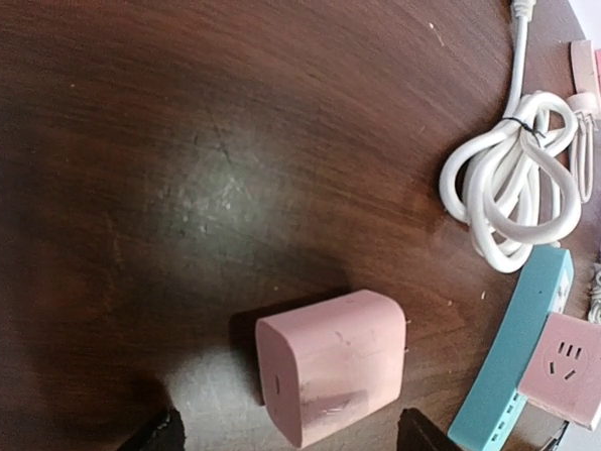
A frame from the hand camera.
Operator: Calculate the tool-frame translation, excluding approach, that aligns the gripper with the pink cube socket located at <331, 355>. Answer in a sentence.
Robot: Aligning the claw with the pink cube socket located at <331, 355> in the tool frame takes 0.011 metres right and 0.024 metres up.
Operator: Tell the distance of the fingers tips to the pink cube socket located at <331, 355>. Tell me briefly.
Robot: 0.027 metres away.
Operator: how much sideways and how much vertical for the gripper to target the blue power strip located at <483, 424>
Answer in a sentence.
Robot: Move the gripper 0.128 metres right and 0.090 metres down.
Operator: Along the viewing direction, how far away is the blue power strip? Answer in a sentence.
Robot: It's roughly 0.178 metres from the lens.
